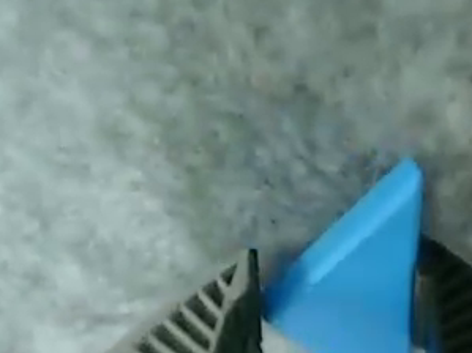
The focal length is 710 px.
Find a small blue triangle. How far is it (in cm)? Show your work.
Location: (343, 297)
Edge pixels: (279, 277), (413, 285)
Apparent size = √((413 − 279)² + (285 − 277)²) = 134 px
Actual size ≈ 2.2 cm
Depth = focal length × actual size ÷ apparent size = 710 × 2.2 ÷ 134 = 11.7 cm
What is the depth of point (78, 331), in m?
0.125
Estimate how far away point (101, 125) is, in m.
0.109
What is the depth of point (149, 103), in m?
0.108
